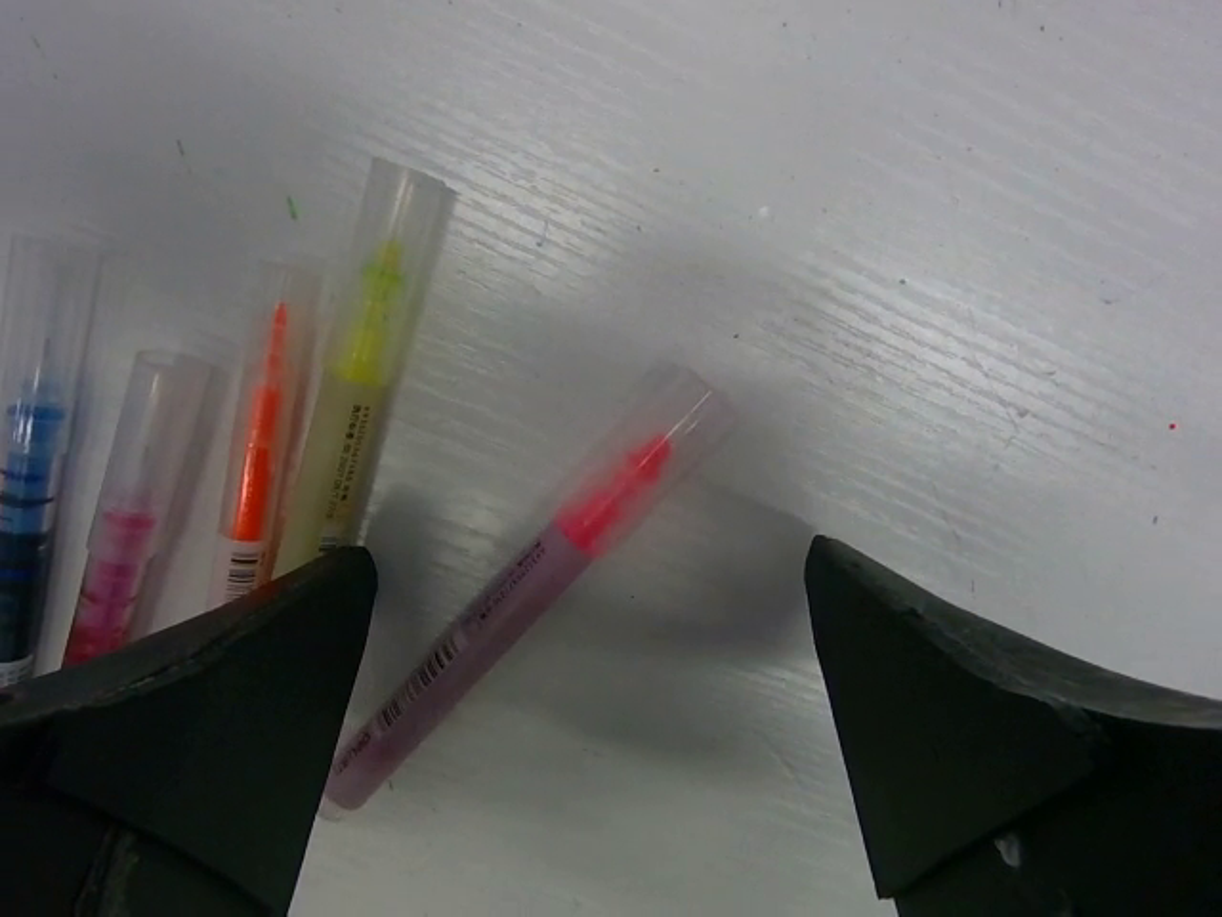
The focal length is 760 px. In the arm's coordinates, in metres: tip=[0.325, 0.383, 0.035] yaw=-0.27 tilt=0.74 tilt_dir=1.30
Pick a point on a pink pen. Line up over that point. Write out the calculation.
Pink pen: at (167, 383)
Spot straight below the gripper: (588, 559)
Offset right in the picture ≈ -0.080 m
Offset up in the picture ≈ 0.036 m
Picture right, in the arm's axes = (cos(yaw), sin(yaw)) = (cos(-0.27), sin(-0.27)) = (0.964, -0.267)
Picture up, in the arm's axes = (-sin(yaw), cos(yaw)) = (0.267, 0.964)
Move = offset right * picture right + offset up * picture up = -0.080 * (0.964, -0.267) + 0.036 * (0.267, 0.964) = (-0.068, 0.056) m
New position = tip + move = (0.325, 0.383) + (-0.068, 0.056) = (0.257, 0.439) m
Length of the move = sqrt((-0.068)^2 + 0.056^2) = 0.088 m
Already lined up (within 0.02 m)? 0.088 >= 0.02, so no
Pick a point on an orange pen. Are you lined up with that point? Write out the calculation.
Orange pen: at (273, 381)
Spot straight below the gripper: (588, 559)
Offset right in the picture ≈ -0.059 m
Offset up in the picture ≈ 0.037 m
Picture right, in the arm's axes = (cos(yaw), sin(yaw)) = (cos(-0.27), sin(-0.27)) = (0.964, -0.267)
Picture up, in the arm's axes = (-sin(yaw), cos(yaw)) = (0.267, 0.964)
Move = offset right * picture right + offset up * picture up = -0.059 * (0.964, -0.267) + 0.037 * (0.267, 0.964) = (-0.047, 0.051) m
New position = tip + move = (0.325, 0.383) + (-0.047, 0.051) = (0.278, 0.434) m
Length of the move = sqrt((-0.047)^2 + 0.051^2) = 0.069 m
Lined up (within 0.02 m)? 0.069 >= 0.02, so no
